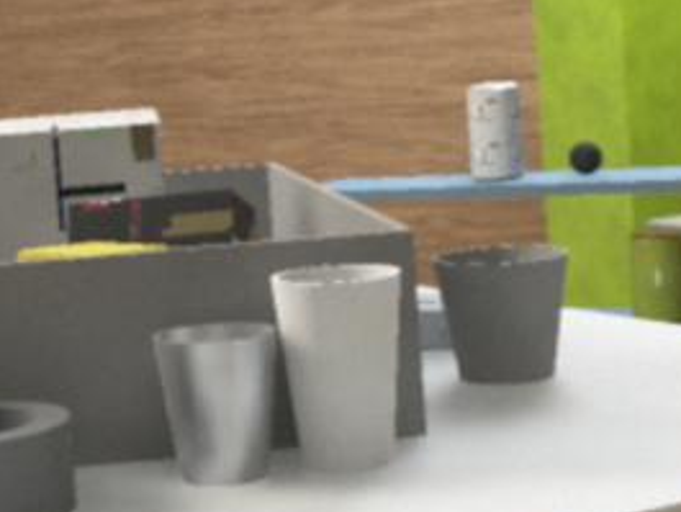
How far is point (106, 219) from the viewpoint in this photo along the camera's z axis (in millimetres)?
1279

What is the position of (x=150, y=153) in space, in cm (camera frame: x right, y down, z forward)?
(-14.5, -7.8, 144.6)

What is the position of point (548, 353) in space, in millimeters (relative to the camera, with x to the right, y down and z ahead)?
(134, 63, 1267)

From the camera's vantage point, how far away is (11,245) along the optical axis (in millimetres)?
1445

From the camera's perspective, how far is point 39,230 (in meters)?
1.45

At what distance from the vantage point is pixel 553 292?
125.8 centimetres

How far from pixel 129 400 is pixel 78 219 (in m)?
0.23

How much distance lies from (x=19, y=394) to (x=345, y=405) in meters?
0.19

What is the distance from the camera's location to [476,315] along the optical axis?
4.109 feet

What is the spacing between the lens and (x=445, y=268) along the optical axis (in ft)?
4.13

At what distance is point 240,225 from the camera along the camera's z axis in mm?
1278

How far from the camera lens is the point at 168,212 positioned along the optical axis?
1.27 metres
